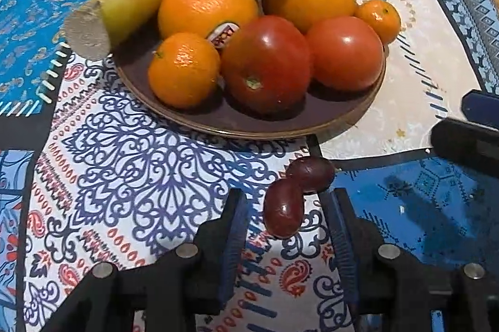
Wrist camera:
Question: The patchwork cloth at (58, 175) would end up on which side, right or left, if the picture were turned through 360°?
Answer: left

Question: With pixel rows counted downward from the top edge, which has the smaller row number, the red tomato at (266, 67) or the large orange at (198, 1)?
Answer: the large orange

